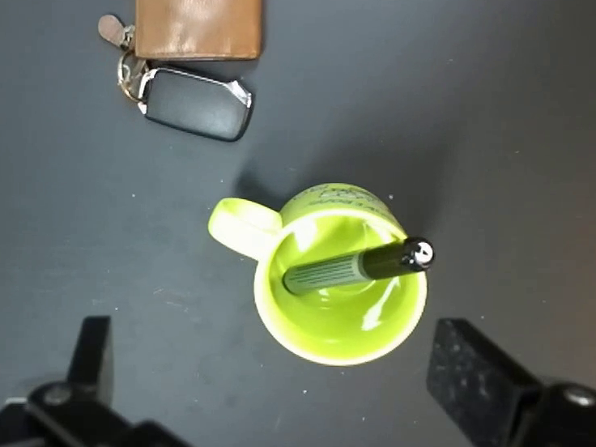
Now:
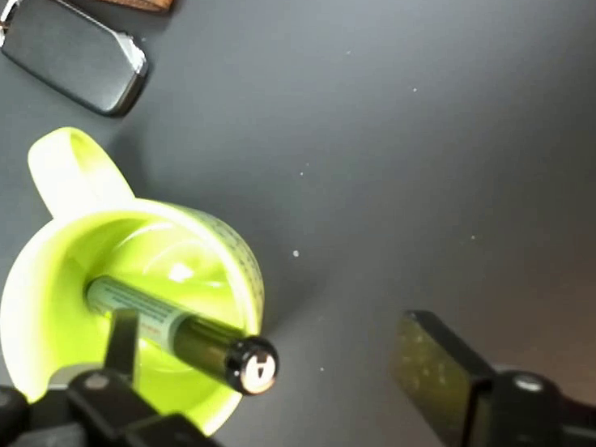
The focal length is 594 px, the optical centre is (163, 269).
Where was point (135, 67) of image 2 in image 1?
[245, 103]
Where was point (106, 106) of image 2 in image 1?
[229, 135]
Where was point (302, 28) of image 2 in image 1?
[358, 40]
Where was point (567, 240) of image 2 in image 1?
[588, 137]
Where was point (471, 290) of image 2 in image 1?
[525, 190]
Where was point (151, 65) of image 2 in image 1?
[253, 95]
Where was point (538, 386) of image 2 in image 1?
on the gripper
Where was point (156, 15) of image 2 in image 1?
[249, 60]
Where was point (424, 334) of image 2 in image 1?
on the gripper
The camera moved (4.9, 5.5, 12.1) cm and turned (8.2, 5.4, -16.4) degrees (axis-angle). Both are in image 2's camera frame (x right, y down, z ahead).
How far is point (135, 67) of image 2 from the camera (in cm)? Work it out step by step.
Same point in image 1: (245, 103)
Lens distortion: small
Corrected for the turn = (245, 103) rotated by (-8.2, -5.4, 16.4) degrees = (218, 213)
Parallax in y = 213 - 67 = 146 px
Pixels from centre = 213 - 269 = -56 px
Depth = (focal length · move down - pixels from centre · move ahead) / parallax = (594 · 5.5 - (-56) · 12.1) / 146 = (3267 - (-677.6)) / 146 = 3944.6 / 146 = 27.0 cm
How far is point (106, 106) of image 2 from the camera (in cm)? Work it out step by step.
Same point in image 1: (229, 135)
Lens distortion: small
Corrected for the turn = (229, 135) rotated by (-8.2, -5.4, 16.4) degrees = (195, 237)
Parallax in y = 237 - 106 = 131 px
Pixels from centre = 237 - 269 = -32 px
Depth = (focal length · move down - pixels from centre · move ahead) / parallax = (594 · 5.5 - (-32) · 12.1) / 131 = (3267 - (-387.2)) / 131 = 3654.2 / 131 = 27.9 cm
